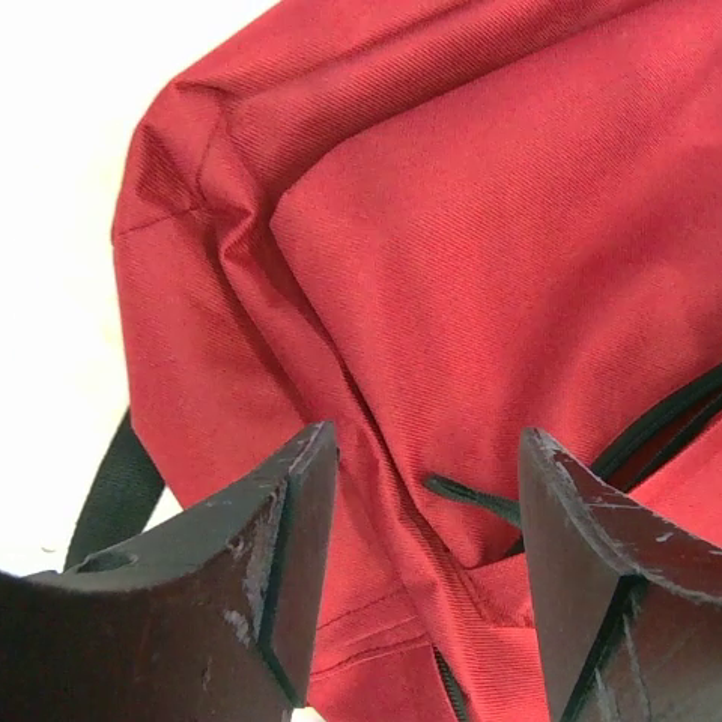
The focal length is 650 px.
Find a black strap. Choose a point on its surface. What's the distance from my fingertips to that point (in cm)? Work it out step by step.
Where the fingertips would meet: pixel (422, 445), depth ≈ 14.9 cm
Black strap: pixel (127, 489), depth ≈ 23.7 cm
Ahead = object depth − fingertip depth = 23.7 − 14.9 = 8.8 cm
Right of the fingertips ≈ -10.8 cm
Down from the fingertips ≈ 2.8 cm
Distance = √(ahead² + right² + down²) = √(8.8² + (-10.8)² + 2.8²) = 14.2 cm
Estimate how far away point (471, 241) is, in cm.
21.8
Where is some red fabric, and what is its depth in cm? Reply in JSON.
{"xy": [485, 206], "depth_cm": 22.0}
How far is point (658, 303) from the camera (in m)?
0.245
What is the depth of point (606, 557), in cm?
7.7
